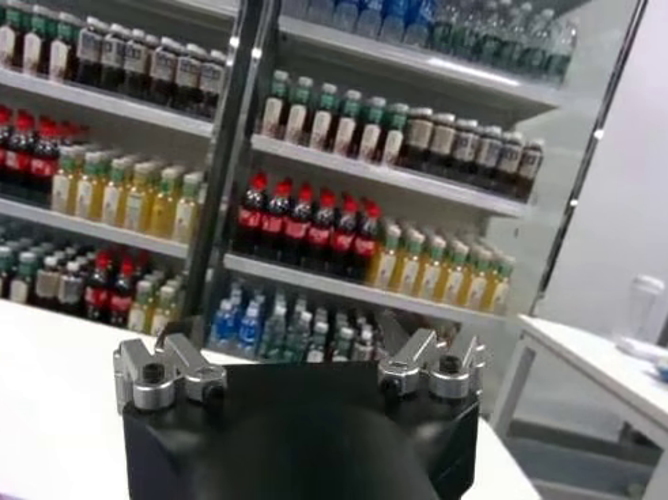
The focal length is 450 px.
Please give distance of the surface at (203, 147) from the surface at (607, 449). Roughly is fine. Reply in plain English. The Euclidean distance from the surface at (203, 147) to the surface at (607, 449) measures 2.4 m.
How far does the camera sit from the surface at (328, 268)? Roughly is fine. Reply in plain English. From the lens, the surface at (328, 268) is about 1.4 m away.
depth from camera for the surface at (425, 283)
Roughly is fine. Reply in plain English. The depth of the surface at (425, 283) is 1.4 m.
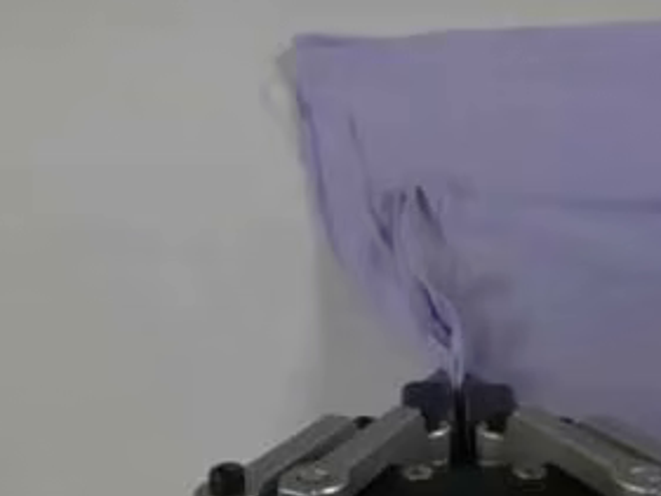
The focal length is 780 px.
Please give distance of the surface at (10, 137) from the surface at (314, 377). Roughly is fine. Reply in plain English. The Euclidean distance from the surface at (10, 137) to the surface at (314, 377) measures 0.2 m.
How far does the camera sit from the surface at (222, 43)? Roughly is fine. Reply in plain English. From the lens, the surface at (222, 43) is about 0.4 m away.
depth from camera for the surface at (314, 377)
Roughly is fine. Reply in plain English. The depth of the surface at (314, 377) is 0.3 m.
